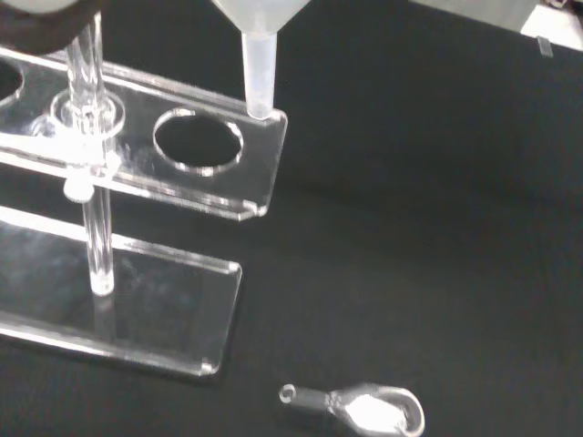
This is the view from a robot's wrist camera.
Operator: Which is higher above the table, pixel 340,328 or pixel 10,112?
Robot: pixel 10,112
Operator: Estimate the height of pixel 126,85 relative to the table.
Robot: 190 millimeters
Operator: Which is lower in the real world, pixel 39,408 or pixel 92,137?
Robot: pixel 39,408
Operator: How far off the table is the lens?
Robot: 395 millimeters
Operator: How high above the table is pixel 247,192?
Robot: 183 millimeters
